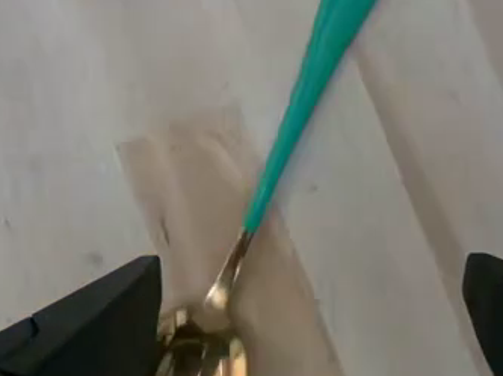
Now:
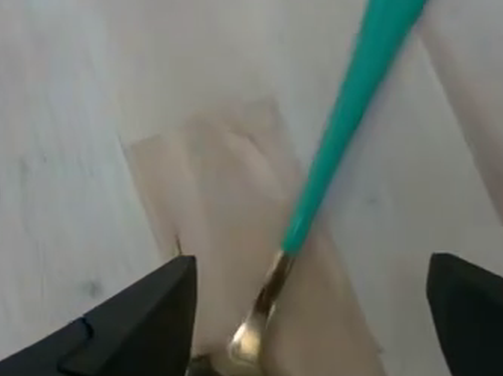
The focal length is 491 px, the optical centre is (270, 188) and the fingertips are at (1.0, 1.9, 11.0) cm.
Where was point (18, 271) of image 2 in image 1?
[34, 247]
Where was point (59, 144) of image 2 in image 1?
[62, 144]
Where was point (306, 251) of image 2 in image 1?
[262, 230]
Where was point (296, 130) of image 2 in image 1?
[256, 131]
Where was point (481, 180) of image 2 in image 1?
[398, 173]
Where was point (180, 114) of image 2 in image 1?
[161, 119]
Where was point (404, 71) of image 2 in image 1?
[339, 87]
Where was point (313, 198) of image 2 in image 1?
[267, 189]
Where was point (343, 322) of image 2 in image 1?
[290, 283]
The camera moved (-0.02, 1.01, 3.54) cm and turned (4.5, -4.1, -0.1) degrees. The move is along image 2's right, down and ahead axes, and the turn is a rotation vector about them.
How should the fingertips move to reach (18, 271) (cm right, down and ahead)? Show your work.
Same point in image 1: (34, 247)
Lens distortion: small
With the camera's turn undone = (34, 247) rotated by (-4.5, 4.1, 0.1) degrees = (73, 284)
Disparity in x = 73 - 18 = 55 px
Pixels from centre = 73 - 270 = -197 px
Depth = (focal length · move right - pixels from centre · move ahead) / disparity = (491 · (-0.02) - (-197) · 3.54) / 55 = (-9.82 - (-697.38)) / 55 = 687.56 / 55 = 12.5 cm
Right of the camera = (x - centre x) · depth / focal length = (18 - 270) · 12.5 / 491 = -6.4 cm
Down from the camera = (y - centre y) · depth / focal length = (271 - 188) · 12.5 / 491 = 2.1 cm
Offset = (right, down, depth) - fingertips = (-6.4, 2.1, 12.5) - (1.0, 1.9, 11.0) = (-7.4, 0.2, 1.5) cm
Between the fingers? no
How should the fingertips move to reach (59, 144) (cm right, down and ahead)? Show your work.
Same point in image 1: (62, 144)
Lens distortion: small
With the camera's turn undone = (62, 144) rotated by (-4.5, 4.1, 0.1) degrees = (103, 183)
Disparity in x = 103 - 59 = 44 px
Pixels from centre = 103 - 270 = -167 px
Depth = (focal length · move right - pixels from centre · move ahead) / disparity = (491 · (-0.02) - (-167) · 3.54) / 44 = (-9.82 - (-591.18)) / 44 = 581.36 / 44 = 13.2 cm
Right of the camera = (x - centre x) · depth / focal length = (59 - 270) · 13.2 / 491 = -5.7 cm
Down from the camera = (y - centre y) · depth / focal length = (144 - 188) · 13.2 / 491 = -1.2 cm
Offset = (right, down, depth) - fingertips = (-5.7, -1.2, 13.2) - (1.0, 1.9, 11.0) = (-6.7, -3.1, 2.2) cm
Between the fingers? no
